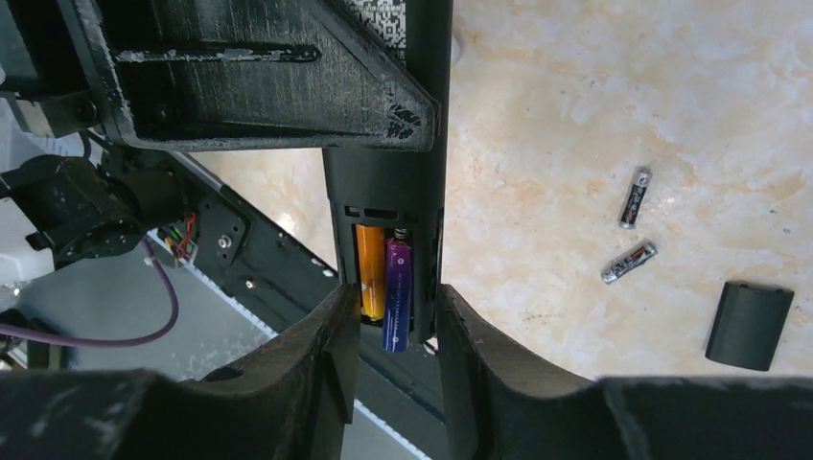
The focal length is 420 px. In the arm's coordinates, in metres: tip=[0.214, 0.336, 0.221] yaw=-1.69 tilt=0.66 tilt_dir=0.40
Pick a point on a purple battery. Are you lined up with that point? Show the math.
Purple battery: pixel (399, 251)
Where the gripper would land, going straight down: (395, 289)
Gap right in the image ~ 0.002 m
Gap up in the image ~ 0.016 m
Image right, in the arm's axes = (cos(yaw), sin(yaw)) = (cos(-1.69), sin(-1.69)) = (-0.119, -0.993)
Image up, in the arm's axes = (-sin(yaw), cos(yaw)) = (0.993, -0.119)
Move = gap right * image right + gap up * image up = 0.002 * (-0.119, -0.993) + 0.016 * (0.993, -0.119) = (0.016, -0.004) m
Target = tip + move = (0.214, 0.336) + (0.016, -0.004) = (0.230, 0.332) m
Distance to move = sqrt(0.016**2 + (-0.004)**2) = 0.016 m
Lined up (within 0.02 m)? 0.016 < 0.02, so yes
